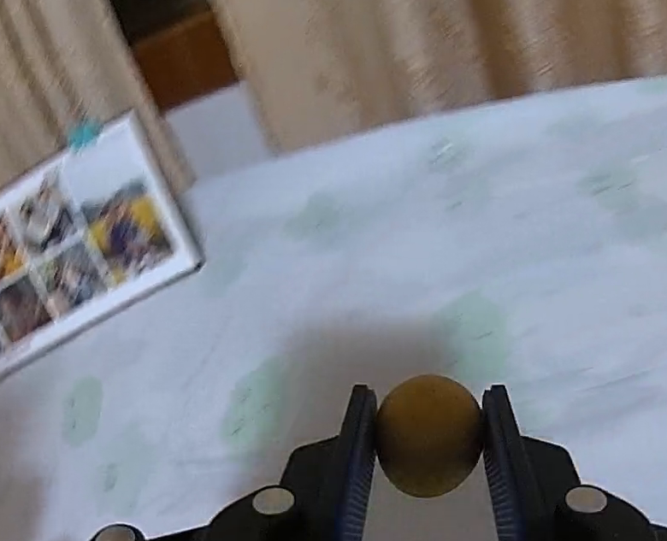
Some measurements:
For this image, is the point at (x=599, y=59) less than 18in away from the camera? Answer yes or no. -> No.
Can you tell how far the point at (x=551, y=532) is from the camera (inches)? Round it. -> ~3in.
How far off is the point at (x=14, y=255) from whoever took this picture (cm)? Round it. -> ~40cm.
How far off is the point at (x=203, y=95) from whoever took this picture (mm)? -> ~747mm.
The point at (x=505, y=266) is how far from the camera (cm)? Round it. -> ~30cm.
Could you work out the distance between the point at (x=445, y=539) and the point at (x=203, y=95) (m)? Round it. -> ~0.71m.
